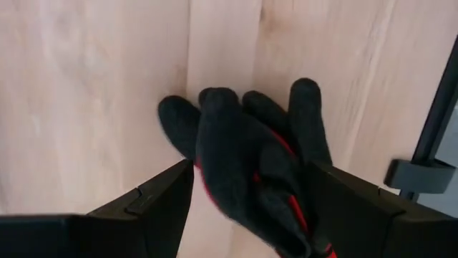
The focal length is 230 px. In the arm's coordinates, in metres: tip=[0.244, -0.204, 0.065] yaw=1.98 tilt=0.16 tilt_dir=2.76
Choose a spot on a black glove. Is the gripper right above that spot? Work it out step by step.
Black glove: pixel (247, 153)
Spot straight below the gripper: (243, 155)
Error right in the image ~ 0.002 m
Error up in the image ~ -0.001 m
Image right, in the arm's axes = (cos(yaw), sin(yaw)) = (cos(1.98), sin(1.98)) = (-0.398, 0.917)
Image up, in the arm's axes = (-sin(yaw), cos(yaw)) = (-0.917, -0.398)
Move = error right * image right + error up * image up = 0.002 * (-0.398, 0.917) + (-0.001) * (-0.917, -0.398) = (0.000, 0.002) m
Target = tip + move = (0.244, -0.204) + (0.000, 0.002) = (0.244, -0.202) m
Distance to move = sqrt(0.000**2 + 0.002**2) = 0.002 m
Lined up (within 0.02 m)? 0.002 < 0.02, so yes
